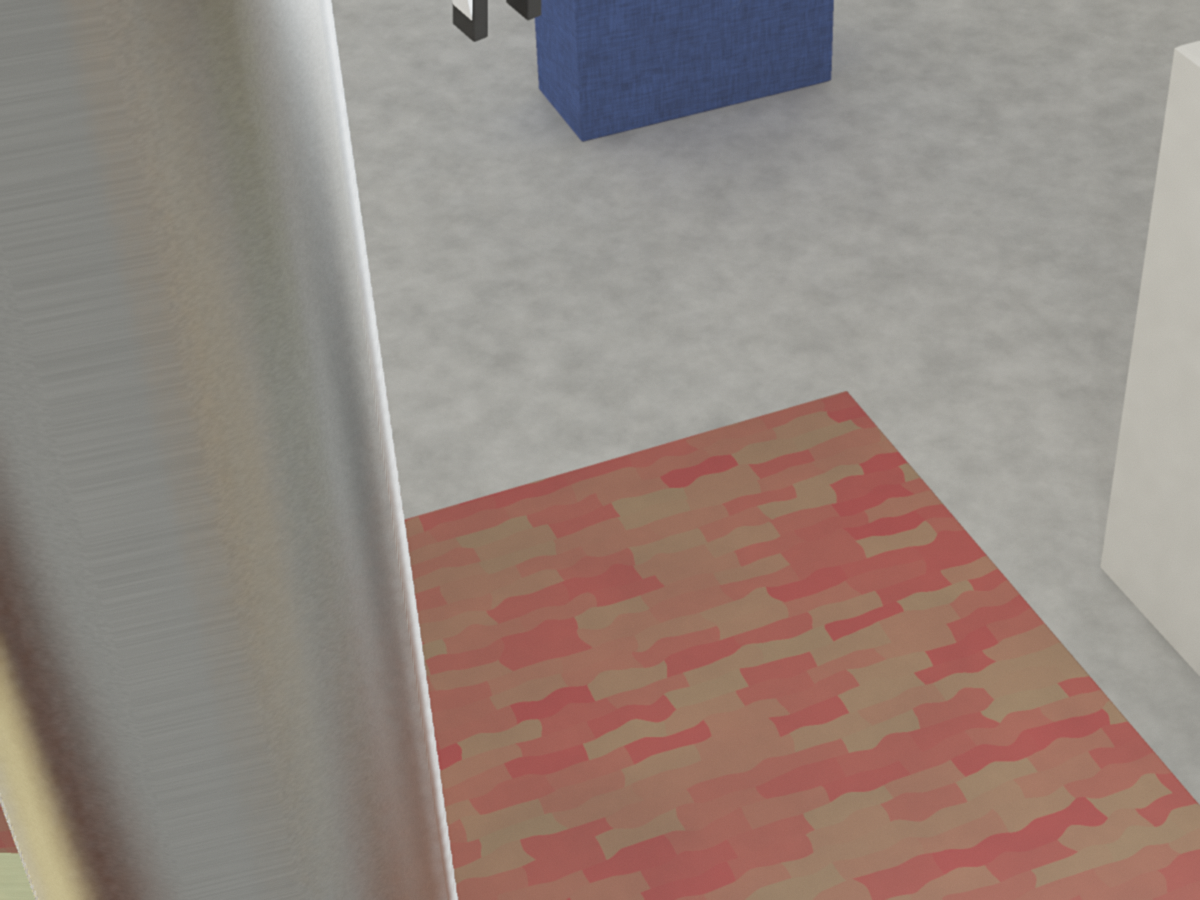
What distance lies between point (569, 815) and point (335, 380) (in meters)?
0.75

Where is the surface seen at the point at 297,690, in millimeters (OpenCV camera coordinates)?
(-49, 39, 355)

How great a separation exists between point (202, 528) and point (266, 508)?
1.1cm

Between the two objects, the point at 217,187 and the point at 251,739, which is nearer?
the point at 217,187

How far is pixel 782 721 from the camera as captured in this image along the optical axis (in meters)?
1.10

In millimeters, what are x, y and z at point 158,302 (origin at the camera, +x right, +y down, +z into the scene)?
(-59, -20, 293)

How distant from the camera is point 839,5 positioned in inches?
142.07

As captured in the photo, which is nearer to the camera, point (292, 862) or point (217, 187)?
point (217, 187)

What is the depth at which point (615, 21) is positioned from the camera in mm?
3194

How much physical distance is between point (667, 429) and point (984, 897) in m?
1.76

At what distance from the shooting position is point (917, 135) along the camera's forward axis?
3278 mm

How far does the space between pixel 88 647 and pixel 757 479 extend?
0.93 meters

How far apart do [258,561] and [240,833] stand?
61 mm

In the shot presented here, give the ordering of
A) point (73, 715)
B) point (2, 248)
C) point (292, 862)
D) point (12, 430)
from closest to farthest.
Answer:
point (2, 248), point (12, 430), point (73, 715), point (292, 862)

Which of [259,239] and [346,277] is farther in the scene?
[346,277]

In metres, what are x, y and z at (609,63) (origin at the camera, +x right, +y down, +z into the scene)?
(0.014, -0.570, 3.231)

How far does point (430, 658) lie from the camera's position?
1.14 metres

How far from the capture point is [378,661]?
14.63 inches

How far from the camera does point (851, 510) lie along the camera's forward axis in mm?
1222

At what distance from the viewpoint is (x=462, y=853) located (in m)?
1.04

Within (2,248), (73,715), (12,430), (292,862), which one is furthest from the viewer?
(292,862)

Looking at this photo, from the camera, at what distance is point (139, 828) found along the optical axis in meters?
0.36

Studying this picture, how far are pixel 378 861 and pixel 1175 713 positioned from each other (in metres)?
2.06
